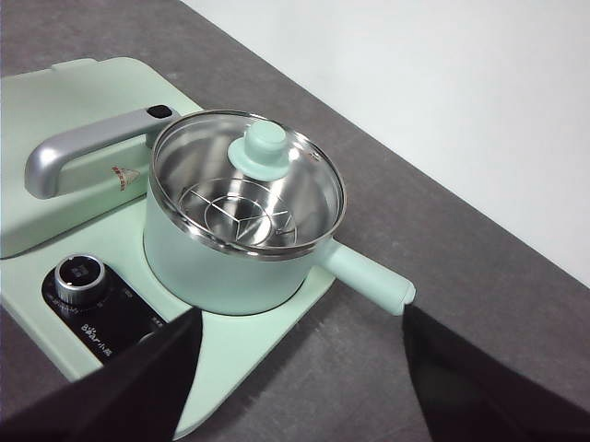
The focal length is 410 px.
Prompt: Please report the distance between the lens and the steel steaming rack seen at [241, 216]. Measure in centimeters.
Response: Depth: 38.1 cm.

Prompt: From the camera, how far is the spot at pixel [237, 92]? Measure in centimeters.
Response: The camera is 66.7 cm from the spot at pixel [237, 92].

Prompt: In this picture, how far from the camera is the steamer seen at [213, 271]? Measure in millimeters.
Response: I'd estimate 295 mm.

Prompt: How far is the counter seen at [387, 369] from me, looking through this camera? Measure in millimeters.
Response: Roughly 419 mm from the viewpoint.

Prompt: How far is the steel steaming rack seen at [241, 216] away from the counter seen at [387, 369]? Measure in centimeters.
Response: Just about 21.2 cm.

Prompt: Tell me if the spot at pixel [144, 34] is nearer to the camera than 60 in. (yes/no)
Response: Yes

